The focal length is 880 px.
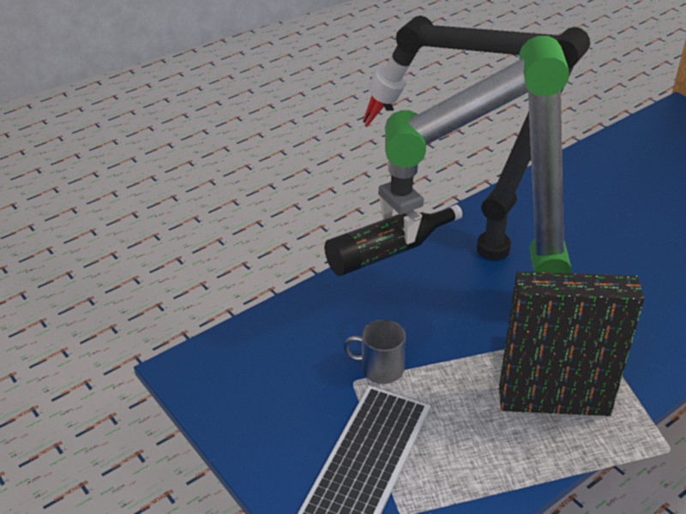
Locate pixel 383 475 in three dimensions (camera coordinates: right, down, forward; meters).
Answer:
(0.073, 0.391, 1.577)

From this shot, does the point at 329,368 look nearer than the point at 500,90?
No

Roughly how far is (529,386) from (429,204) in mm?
1975

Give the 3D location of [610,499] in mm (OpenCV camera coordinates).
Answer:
(757, 689, 2504)

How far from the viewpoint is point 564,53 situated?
5.441 ft

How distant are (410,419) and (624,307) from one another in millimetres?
449

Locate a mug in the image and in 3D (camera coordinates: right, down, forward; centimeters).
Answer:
[381,361], at (7.4, 20.3, 172.2)

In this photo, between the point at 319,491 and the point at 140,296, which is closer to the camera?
the point at 319,491

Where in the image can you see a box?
(568, 342)

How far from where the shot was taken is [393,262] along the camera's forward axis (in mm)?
2050

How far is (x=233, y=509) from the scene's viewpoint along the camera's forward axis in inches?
98.27

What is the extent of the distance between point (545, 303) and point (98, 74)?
3.462 meters

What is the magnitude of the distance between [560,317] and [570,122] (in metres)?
2.690

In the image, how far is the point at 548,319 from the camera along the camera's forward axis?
1542 millimetres

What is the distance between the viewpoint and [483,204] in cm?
197.0

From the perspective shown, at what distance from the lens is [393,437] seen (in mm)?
1646

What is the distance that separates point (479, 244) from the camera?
2046mm

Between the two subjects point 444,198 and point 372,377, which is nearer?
point 372,377

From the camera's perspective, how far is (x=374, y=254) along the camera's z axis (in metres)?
1.726
